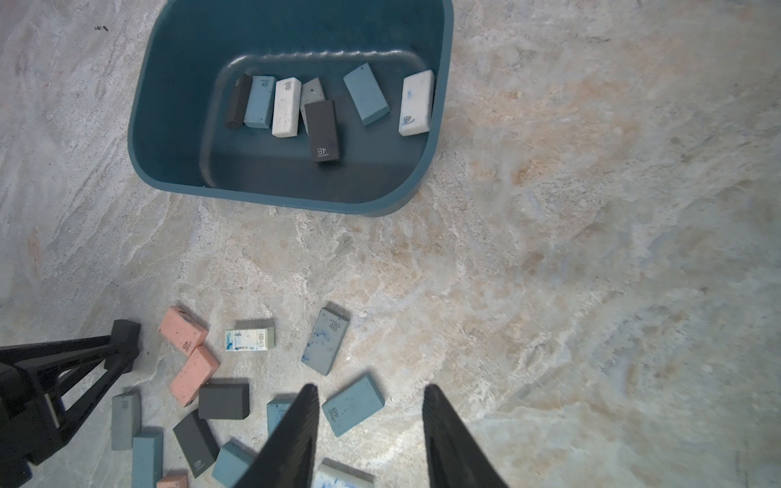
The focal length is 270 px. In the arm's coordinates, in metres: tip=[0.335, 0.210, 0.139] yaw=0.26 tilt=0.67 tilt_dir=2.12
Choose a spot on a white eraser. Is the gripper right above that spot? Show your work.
White eraser: at (419, 83)
Where the gripper would land: (410, 343)
Error right in the image ≈ 0.012 m
Error up in the image ≈ 0.190 m
Image right, in the arm's axes = (cos(yaw), sin(yaw)) = (cos(0.26), sin(0.26)) = (0.966, 0.257)
Image up, in the arm's axes = (-sin(yaw), cos(yaw)) = (-0.257, 0.966)
Move = error right × image right + error up × image up = 0.012 × (0.966, 0.257) + 0.190 × (-0.257, 0.966) = (-0.037, 0.187) m
New position = tip + move = (0.335, 0.210) + (-0.037, 0.187) = (0.298, 0.397) m
Length of the move = √((-0.037)² + 0.187²) = 0.191 m
Lined up (within 0.02 m)? 0.191 ≥ 0.02, so no
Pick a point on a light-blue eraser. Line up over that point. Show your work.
Light-blue eraser: at (261, 94)
Where the gripper would land: (410, 343)
Error right in the image ≈ -0.133 m
Error up in the image ≈ 0.207 m
Image right, in the arm's axes = (cos(yaw), sin(yaw)) = (cos(0.26), sin(0.26)) = (0.966, 0.257)
Image up, in the arm's axes = (-sin(yaw), cos(yaw)) = (-0.257, 0.966)
Move = error right × image right + error up × image up = -0.133 × (0.966, 0.257) + 0.207 × (-0.257, 0.966) = (-0.182, 0.166) m
New position = tip + move = (0.335, 0.210) + (-0.182, 0.166) = (0.153, 0.376) m
Length of the move = √((-0.182)² + 0.166²) = 0.246 m
Lined up before moving (within 0.02 m)? 0.246 ≥ 0.02, so no
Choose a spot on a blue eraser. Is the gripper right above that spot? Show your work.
Blue eraser: at (364, 90)
Where the gripper would land: (410, 343)
Error right in the image ≈ -0.033 m
Error up in the image ≈ 0.195 m
Image right, in the arm's axes = (cos(yaw), sin(yaw)) = (cos(0.26), sin(0.26)) = (0.966, 0.257)
Image up, in the arm's axes = (-sin(yaw), cos(yaw)) = (-0.257, 0.966)
Move = error right × image right + error up × image up = -0.033 × (0.966, 0.257) + 0.195 × (-0.257, 0.966) = (-0.082, 0.180) m
New position = tip + move = (0.335, 0.210) + (-0.082, 0.180) = (0.253, 0.390) m
Length of the move = √((-0.082)² + 0.180²) = 0.198 m
Lined up (within 0.02 m)? 0.198 ≥ 0.02, so no
